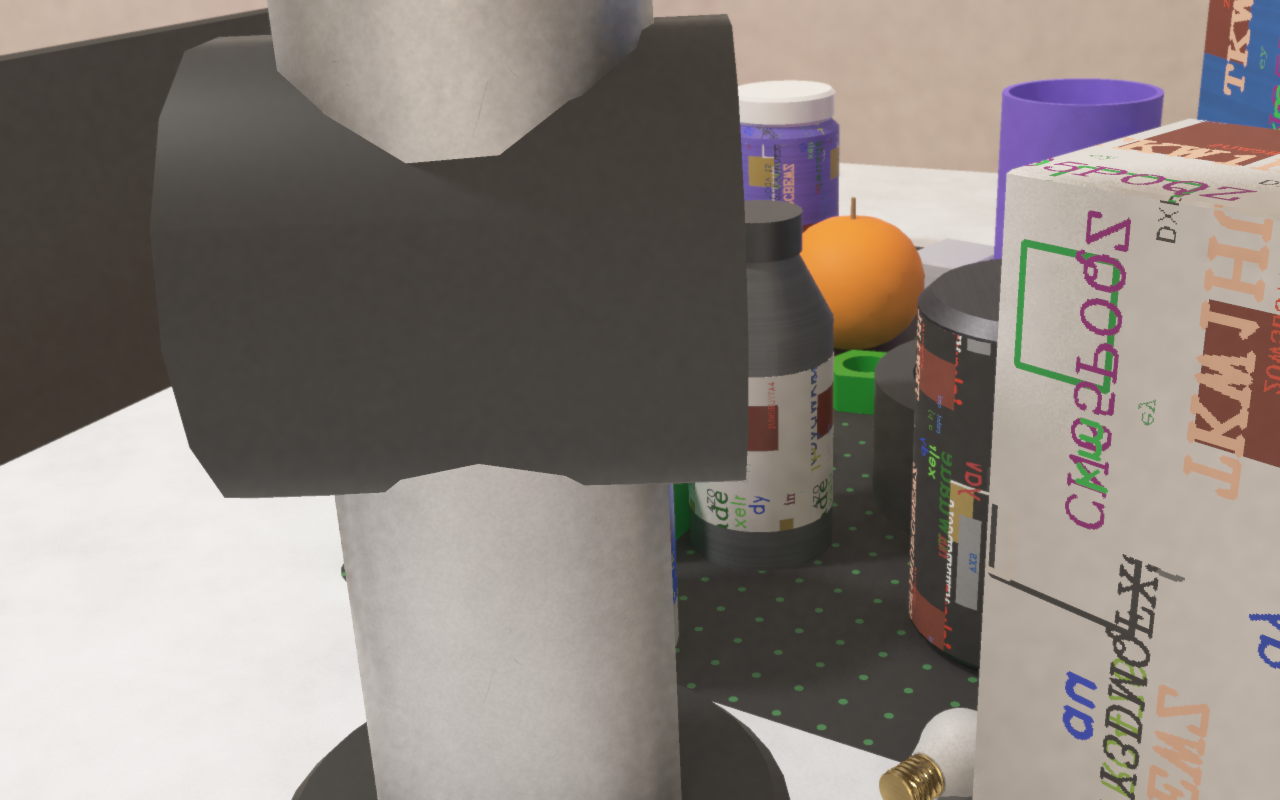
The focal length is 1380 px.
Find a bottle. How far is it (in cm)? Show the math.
Pixel: (781, 412)
Endpoints: (759, 570), (763, 200)
Size in the image = sqrt((763 - 759)^2 + (570 - 200)^2) = 370 px
Real size ≈ 12.5 cm
Depth = focal length * real size / size in the image = 1380 * 12.5 / 370 = 46.6 cm
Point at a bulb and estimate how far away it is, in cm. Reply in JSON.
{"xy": [937, 761], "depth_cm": 34.6}
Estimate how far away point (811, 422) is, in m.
0.46
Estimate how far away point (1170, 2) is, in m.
2.99
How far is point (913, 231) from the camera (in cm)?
86.2
